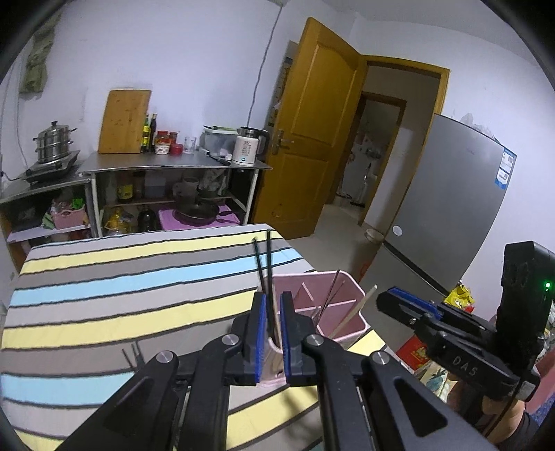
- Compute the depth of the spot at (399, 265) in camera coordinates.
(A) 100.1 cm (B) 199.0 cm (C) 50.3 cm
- A
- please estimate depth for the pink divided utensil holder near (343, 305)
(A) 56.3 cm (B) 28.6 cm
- B
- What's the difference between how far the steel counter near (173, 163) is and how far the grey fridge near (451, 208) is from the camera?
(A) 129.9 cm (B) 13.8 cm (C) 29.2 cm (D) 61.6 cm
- C
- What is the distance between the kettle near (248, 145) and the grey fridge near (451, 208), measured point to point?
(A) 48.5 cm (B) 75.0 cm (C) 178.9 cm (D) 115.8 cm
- D
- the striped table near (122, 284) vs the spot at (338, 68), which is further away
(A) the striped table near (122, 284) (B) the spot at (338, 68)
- B
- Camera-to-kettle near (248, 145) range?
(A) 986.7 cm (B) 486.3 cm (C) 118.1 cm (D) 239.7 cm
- C
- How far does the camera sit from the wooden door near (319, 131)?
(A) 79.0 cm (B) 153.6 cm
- B
